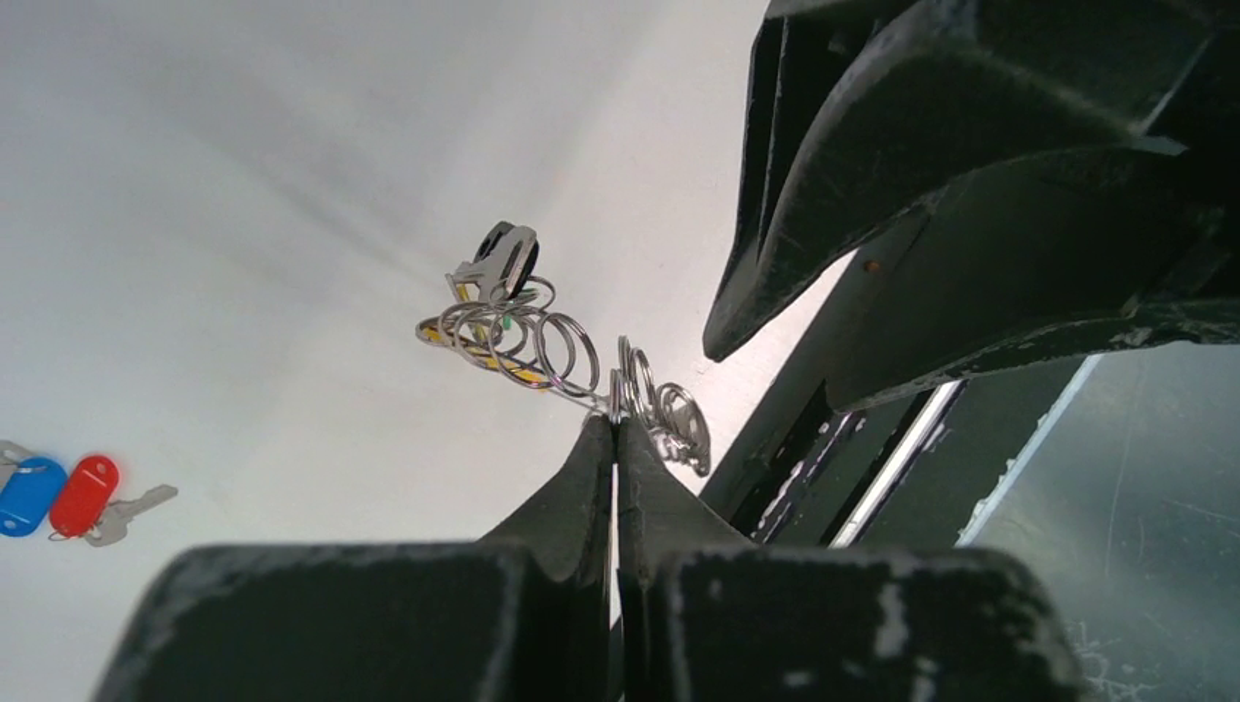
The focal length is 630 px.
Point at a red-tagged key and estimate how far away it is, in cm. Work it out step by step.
Pixel: (84, 497)
Endpoints: (61, 535), (107, 458)
Size in pixels = sqrt((107 - 61)^2 + (535 - 458)^2) = 90 px
Real size ≈ 4.6 cm
Distance = focal length * real size / size in pixels = 630 * 4.6 / 90 = 32.2 cm
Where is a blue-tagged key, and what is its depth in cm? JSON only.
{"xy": [28, 496], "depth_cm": 31.8}
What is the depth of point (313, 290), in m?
0.321
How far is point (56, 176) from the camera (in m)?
0.298
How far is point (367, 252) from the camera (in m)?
0.321
